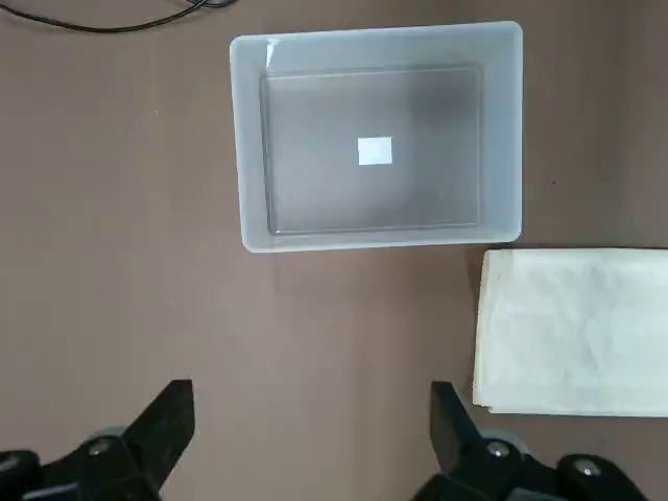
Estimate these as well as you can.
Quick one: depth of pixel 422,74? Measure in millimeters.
Looking through the camera, pixel 422,74 is about 545 millimeters away.
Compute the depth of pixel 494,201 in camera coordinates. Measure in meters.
In this image, the depth of pixel 494,201 is roughly 0.528 meters.
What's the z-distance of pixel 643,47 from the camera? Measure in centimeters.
Pixel 643,47 lies at roughly 53.5 centimeters from the camera.
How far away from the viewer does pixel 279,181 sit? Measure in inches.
Pixel 279,181 is at a depth of 22.3 inches.
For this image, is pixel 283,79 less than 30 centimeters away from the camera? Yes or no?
no
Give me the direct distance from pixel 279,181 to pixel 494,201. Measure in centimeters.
The distance separating pixel 279,181 and pixel 494,201 is roughly 29.1 centimeters.
